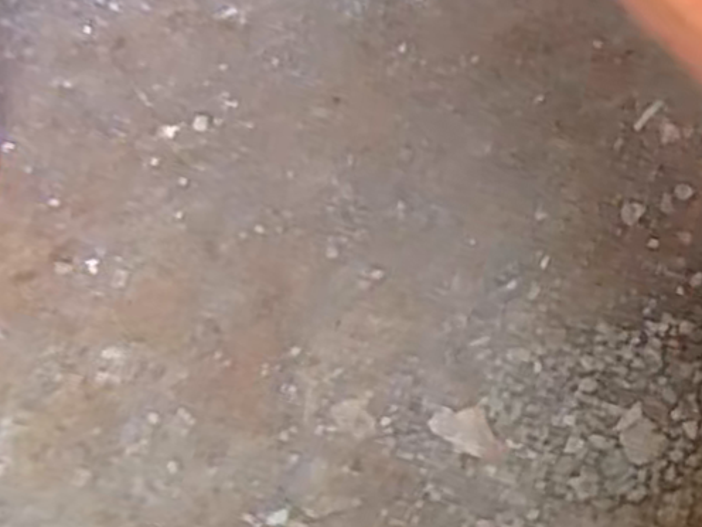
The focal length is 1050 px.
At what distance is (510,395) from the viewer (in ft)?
2.34

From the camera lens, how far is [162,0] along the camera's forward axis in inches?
33.09

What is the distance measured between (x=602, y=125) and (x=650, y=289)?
133mm

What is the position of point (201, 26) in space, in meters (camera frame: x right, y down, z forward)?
(-0.105, -0.176, 0.837)

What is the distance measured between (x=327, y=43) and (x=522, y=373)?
0.967ft

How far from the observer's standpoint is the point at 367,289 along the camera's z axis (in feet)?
2.47

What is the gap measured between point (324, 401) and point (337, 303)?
0.228 feet

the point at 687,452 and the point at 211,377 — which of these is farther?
the point at 211,377

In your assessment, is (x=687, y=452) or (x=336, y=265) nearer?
(x=687, y=452)

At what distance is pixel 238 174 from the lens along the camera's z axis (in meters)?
0.80

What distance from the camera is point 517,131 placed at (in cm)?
78.2

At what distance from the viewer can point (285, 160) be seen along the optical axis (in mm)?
795

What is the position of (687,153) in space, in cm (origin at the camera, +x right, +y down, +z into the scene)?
(24.6, -8.1, 74.5)

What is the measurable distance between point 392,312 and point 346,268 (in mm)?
47

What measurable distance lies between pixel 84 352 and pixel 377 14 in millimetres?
328

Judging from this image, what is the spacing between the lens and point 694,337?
70.6cm

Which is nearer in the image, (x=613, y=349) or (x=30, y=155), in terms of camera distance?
(x=613, y=349)

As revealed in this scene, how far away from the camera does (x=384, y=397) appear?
722mm

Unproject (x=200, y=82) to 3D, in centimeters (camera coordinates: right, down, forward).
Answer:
(-10.5, -13.1, 82.4)

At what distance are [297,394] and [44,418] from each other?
16.8 cm

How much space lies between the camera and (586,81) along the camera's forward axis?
78.2 centimetres
